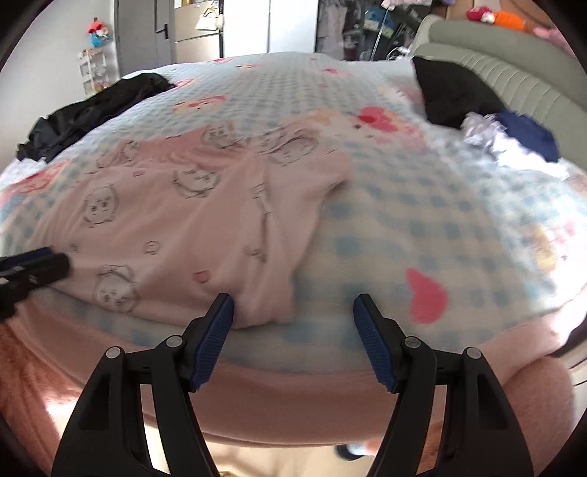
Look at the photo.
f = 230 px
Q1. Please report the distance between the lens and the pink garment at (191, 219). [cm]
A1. 13.1 centimeters.

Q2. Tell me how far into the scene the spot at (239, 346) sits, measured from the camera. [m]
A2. 0.102 meters.

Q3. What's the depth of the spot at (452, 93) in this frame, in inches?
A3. 11.9 inches.

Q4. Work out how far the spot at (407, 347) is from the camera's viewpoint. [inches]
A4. 2.7 inches.

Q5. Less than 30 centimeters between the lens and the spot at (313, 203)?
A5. Yes.

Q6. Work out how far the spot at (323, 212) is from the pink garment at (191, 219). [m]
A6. 0.085 meters.

